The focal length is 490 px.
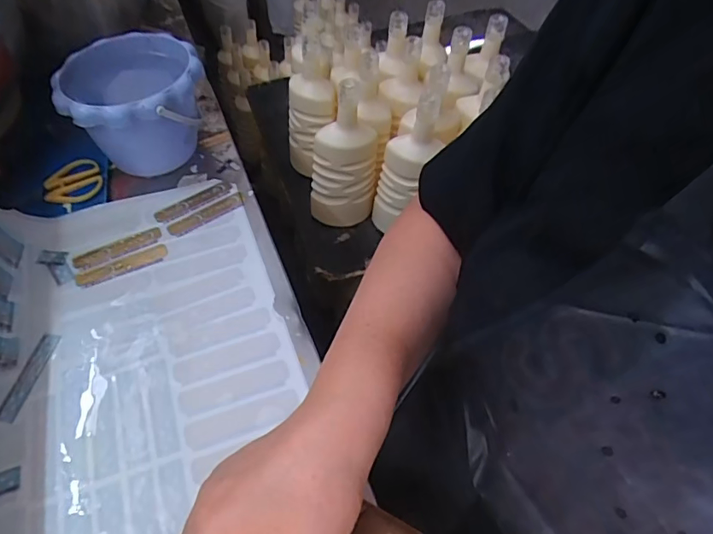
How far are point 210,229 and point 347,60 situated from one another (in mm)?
529

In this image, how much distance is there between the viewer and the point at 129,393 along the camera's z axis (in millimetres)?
402

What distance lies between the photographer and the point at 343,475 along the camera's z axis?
0.240m

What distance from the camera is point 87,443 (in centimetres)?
37.8

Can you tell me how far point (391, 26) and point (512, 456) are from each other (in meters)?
0.809

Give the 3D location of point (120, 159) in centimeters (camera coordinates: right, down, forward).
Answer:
(-27.4, -12.6, 54.3)

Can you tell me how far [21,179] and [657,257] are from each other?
63.4 centimetres

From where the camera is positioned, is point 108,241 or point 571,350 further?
point 108,241

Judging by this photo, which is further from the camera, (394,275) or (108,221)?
(108,221)

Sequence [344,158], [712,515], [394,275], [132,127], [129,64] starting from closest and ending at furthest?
[712,515], [394,275], [132,127], [129,64], [344,158]

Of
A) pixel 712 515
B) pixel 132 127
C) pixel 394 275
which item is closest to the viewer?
pixel 712 515

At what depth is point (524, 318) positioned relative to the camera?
0.261 m

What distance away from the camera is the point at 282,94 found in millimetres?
1245

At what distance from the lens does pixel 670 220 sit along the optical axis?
0.680 ft

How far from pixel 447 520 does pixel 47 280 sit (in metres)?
0.434

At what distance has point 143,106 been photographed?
1.542ft

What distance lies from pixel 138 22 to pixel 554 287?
841 millimetres

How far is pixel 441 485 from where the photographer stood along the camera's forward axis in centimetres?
34.5

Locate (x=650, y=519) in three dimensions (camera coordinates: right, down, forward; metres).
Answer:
(0.125, 0.108, 0.220)

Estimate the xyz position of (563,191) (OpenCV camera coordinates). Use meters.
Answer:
(0.100, -0.037, 0.246)

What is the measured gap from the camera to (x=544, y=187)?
10.26 inches

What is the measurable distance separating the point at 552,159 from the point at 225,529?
9.51 inches

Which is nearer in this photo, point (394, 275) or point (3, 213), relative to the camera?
point (394, 275)
